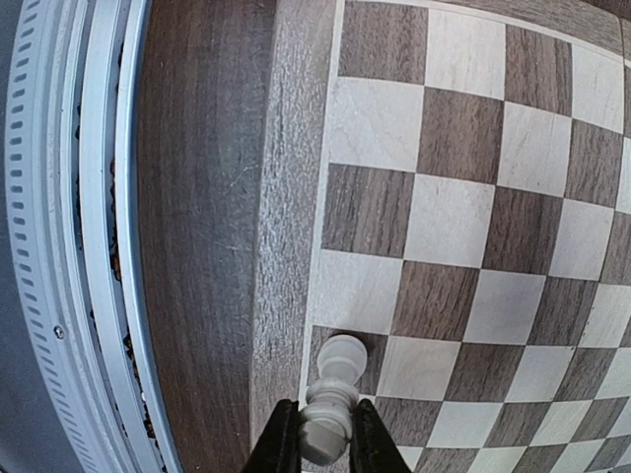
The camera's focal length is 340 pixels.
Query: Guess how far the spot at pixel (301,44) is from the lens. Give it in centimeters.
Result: 10.5
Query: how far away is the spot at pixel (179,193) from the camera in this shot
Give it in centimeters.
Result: 14.9
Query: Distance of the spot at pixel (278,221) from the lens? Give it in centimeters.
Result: 11.9
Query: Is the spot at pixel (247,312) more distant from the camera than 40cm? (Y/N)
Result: N
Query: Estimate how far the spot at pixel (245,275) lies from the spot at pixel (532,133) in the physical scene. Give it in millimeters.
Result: 135
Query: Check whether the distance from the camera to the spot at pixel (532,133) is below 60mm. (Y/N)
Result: N
